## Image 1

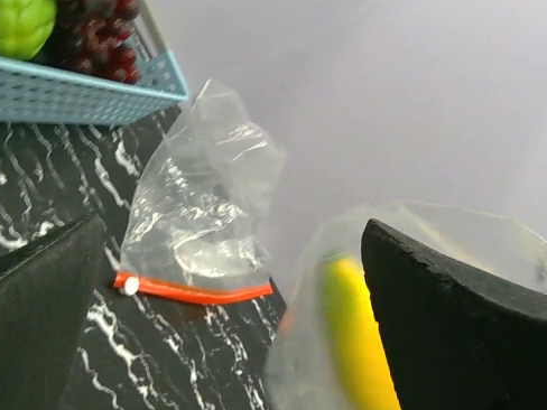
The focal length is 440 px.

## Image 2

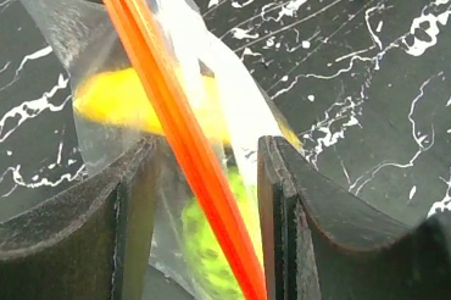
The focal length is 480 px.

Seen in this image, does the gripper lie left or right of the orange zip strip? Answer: right
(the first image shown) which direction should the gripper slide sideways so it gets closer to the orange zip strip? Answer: left
